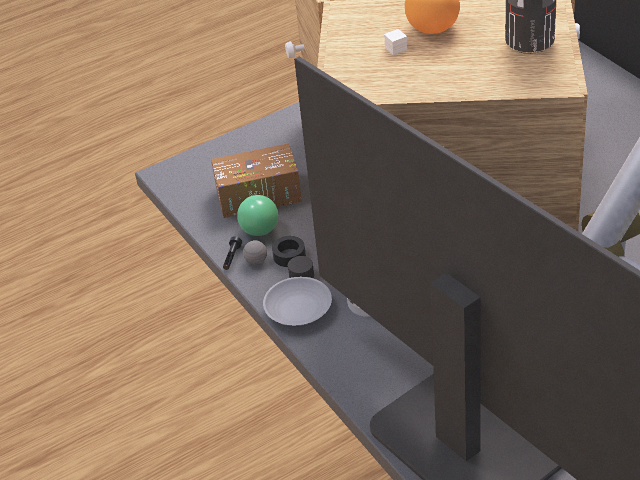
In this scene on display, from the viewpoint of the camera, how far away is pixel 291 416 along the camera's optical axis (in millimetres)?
2874

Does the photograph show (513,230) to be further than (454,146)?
No

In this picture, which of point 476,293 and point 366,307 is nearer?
point 476,293

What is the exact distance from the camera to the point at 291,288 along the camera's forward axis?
5.967 ft

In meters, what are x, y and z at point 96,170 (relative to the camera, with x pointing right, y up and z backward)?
(-0.649, 0.202, -3.632)

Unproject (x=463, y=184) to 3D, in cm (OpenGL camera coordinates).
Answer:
(15.0, 5.8, -131.0)

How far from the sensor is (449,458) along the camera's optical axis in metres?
1.563

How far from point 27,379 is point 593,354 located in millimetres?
2032

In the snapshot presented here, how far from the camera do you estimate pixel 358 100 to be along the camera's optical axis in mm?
1399

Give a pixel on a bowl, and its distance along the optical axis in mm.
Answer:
[297, 301], 1805 mm

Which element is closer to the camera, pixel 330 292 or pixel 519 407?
pixel 519 407

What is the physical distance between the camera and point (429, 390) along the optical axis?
1650 millimetres

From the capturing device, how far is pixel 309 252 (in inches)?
74.31

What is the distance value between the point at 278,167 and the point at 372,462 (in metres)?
1.025

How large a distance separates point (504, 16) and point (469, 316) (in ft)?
1.745

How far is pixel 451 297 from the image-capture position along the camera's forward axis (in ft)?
4.569

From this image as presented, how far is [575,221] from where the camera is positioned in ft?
5.648

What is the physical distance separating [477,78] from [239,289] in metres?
0.478
